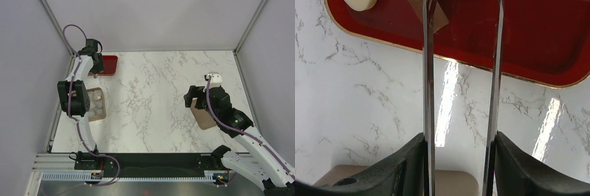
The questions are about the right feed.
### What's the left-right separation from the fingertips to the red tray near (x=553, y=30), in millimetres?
Right by 83 millimetres.

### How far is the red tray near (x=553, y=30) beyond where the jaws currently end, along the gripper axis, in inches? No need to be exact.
4 inches.

